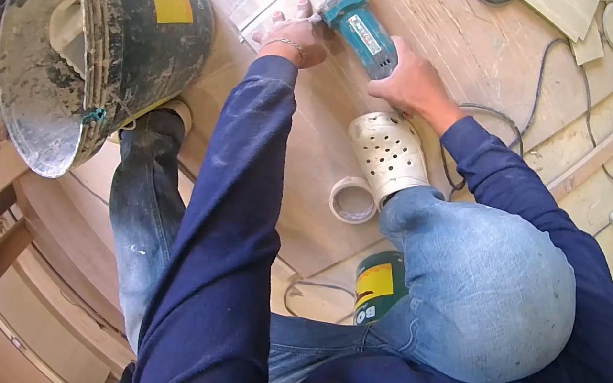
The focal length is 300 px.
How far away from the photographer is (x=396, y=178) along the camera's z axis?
1.582ft

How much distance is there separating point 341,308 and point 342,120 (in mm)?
540

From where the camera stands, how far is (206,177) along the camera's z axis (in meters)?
0.227

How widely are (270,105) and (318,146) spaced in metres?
0.299

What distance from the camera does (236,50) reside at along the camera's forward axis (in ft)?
1.623

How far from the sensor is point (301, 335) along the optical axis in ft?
1.359

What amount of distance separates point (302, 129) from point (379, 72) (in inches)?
8.16

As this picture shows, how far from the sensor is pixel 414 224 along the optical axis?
0.373m

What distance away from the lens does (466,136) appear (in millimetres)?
320

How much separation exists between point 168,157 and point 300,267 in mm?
432

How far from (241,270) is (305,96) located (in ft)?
1.321

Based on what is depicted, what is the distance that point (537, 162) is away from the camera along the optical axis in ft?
1.610

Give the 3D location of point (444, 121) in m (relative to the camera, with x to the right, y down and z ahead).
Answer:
(0.174, -0.091, 0.342)

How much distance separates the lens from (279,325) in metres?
0.429

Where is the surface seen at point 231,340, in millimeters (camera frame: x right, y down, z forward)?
(-50, 94, 168)

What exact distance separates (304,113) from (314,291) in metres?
0.489

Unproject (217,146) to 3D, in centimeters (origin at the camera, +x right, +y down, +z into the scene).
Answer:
(-7.6, -3.8, 24.2)

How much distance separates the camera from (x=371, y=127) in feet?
1.527
